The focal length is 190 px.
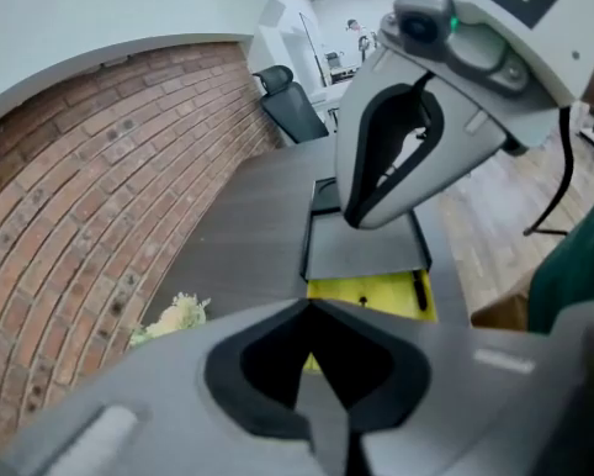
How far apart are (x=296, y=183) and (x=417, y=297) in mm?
508

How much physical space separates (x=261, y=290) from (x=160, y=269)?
43.7 centimetres

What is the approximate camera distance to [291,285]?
15.97 inches

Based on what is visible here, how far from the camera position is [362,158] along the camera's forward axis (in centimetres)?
10.7

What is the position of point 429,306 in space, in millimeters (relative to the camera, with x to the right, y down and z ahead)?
(204, 113, 254)

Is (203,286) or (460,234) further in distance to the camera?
(460,234)

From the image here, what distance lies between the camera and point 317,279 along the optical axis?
321mm

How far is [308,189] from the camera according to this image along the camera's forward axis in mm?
590

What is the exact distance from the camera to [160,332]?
0.35 m

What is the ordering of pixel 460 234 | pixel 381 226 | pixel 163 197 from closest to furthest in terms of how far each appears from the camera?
pixel 381 226
pixel 163 197
pixel 460 234

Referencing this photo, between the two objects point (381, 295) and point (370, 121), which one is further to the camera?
point (381, 295)

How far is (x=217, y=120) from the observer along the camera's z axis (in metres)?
0.82

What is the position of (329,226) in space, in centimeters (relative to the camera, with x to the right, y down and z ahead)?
(6.7, -2.3, 37.9)

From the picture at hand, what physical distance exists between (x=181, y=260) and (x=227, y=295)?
295 mm

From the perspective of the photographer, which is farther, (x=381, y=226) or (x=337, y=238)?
(x=337, y=238)

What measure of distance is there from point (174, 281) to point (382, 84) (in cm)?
70.4

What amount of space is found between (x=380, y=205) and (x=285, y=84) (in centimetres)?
134.3

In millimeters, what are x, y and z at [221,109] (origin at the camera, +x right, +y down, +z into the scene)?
(-425, -695, 832)

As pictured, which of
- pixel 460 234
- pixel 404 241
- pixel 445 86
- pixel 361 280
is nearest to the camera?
pixel 445 86

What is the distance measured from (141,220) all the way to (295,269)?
54.5 centimetres

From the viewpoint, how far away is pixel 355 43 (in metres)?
2.90

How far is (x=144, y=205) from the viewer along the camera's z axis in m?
0.53

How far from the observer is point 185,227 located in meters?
0.69
